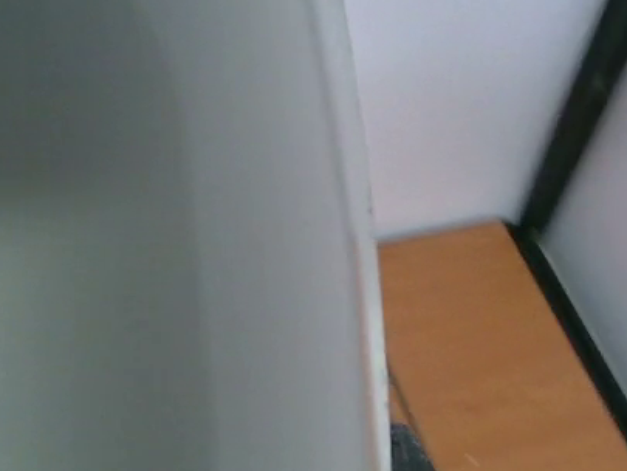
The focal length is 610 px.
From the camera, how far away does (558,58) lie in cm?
51.6

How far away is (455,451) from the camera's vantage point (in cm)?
51.0

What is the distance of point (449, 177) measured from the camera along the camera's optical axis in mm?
605

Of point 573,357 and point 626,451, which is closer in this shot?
point 626,451

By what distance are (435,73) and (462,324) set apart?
0.24 m

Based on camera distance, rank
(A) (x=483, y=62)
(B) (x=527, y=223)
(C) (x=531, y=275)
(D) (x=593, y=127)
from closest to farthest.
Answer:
(A) (x=483, y=62) < (D) (x=593, y=127) < (C) (x=531, y=275) < (B) (x=527, y=223)

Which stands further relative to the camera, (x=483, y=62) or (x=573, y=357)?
(x=573, y=357)

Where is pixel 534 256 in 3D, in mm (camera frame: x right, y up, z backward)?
(247, -23, -670)

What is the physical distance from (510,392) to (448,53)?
30.1 cm

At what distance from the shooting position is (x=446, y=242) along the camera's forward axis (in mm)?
646

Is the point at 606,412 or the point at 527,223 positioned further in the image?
the point at 527,223

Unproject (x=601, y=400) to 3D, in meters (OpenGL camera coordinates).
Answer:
(0.258, -0.148, -0.535)

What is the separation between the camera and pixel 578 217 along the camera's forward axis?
24.40 inches

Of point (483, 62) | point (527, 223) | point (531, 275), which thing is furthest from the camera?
point (527, 223)

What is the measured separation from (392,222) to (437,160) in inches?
3.50

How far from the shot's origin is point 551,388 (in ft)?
1.78

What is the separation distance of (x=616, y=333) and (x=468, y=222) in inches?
7.34

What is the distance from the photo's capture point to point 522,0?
1.507ft

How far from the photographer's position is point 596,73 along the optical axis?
1.681 feet

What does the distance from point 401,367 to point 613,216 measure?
0.806ft

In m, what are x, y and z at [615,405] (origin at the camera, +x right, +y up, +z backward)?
(0.287, -0.161, -0.566)

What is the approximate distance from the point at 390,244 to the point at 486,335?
0.454 ft

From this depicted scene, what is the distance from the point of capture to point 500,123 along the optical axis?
0.56 m
